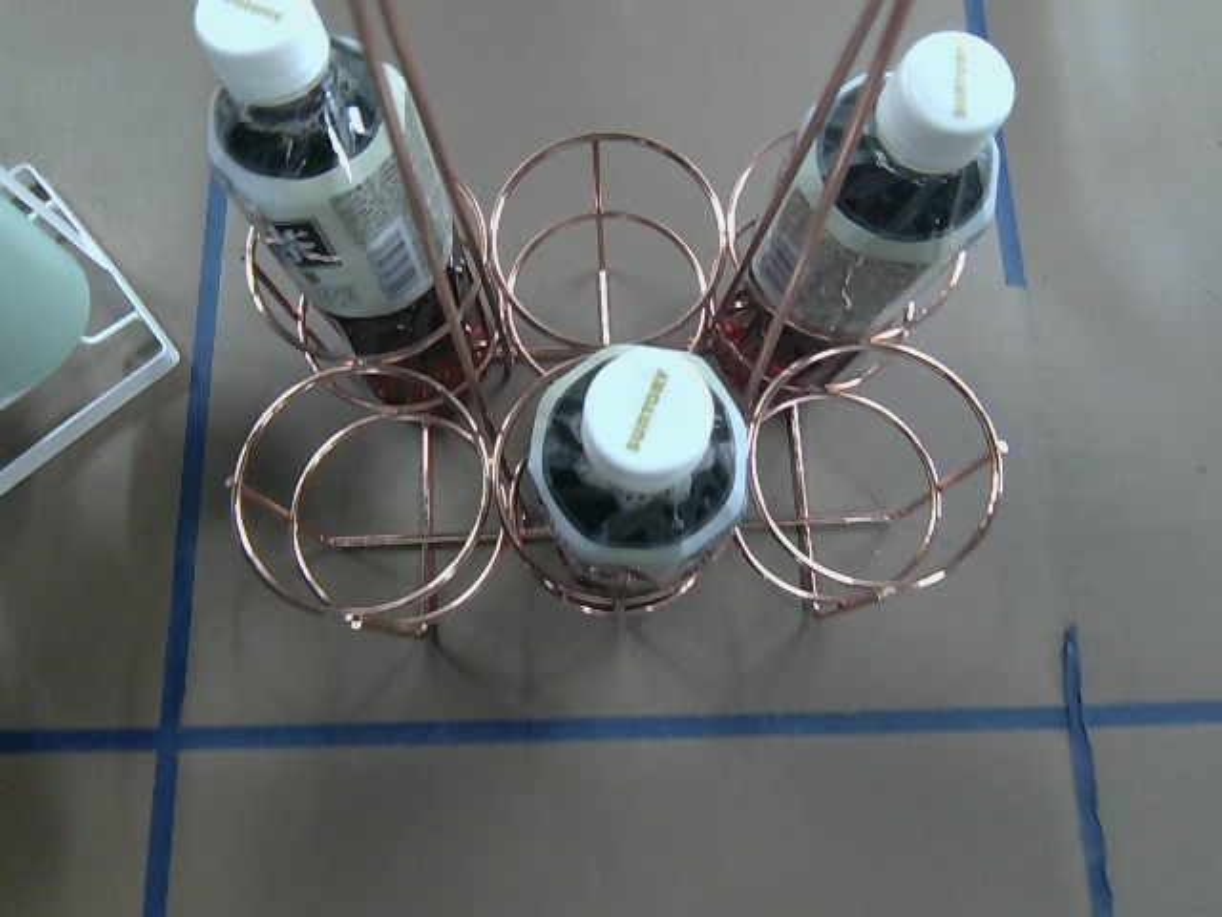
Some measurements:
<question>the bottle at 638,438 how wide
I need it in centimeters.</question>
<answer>5.9</answer>
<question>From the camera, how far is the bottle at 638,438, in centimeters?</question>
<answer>20.0</answer>
